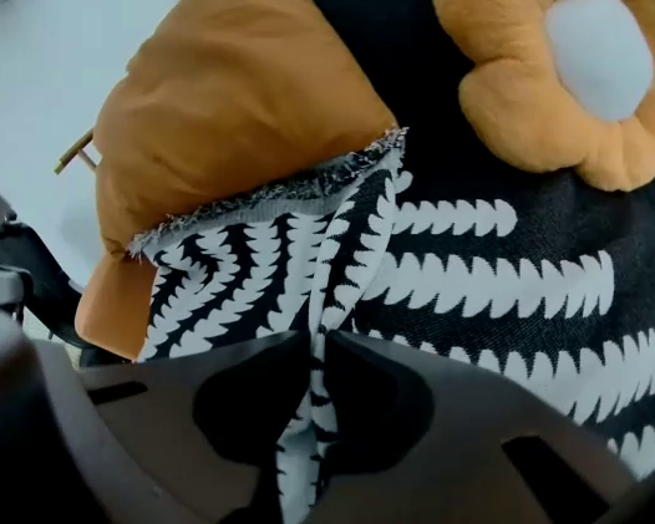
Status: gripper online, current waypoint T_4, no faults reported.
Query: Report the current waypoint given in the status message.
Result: T_4
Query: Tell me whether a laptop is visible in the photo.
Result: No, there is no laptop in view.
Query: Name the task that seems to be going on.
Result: Handling or folding a patterned throw
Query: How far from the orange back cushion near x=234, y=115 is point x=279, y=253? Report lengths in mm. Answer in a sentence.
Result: A string stretched from point x=279, y=253 to the orange back cushion near x=234, y=115 would measure 134 millimetres.
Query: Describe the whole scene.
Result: A gripper at the bottom of the view is at a black and white fabric with a leafy pattern and a frayed edge. A plain orange cushion lies at the upper left, and a flower-shaped orange cushion with a pale center is at the upper right. A pale surface and some dark objects can be seen at the left.
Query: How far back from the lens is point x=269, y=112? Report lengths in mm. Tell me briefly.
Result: The camera is separated from point x=269, y=112 by 124 millimetres.
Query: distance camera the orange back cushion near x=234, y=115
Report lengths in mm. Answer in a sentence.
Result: Looking through the camera, the orange back cushion near x=234, y=115 is about 125 millimetres away.
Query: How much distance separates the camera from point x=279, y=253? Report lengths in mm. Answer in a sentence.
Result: As far as I can tell, point x=279, y=253 is 175 millimetres from the camera.
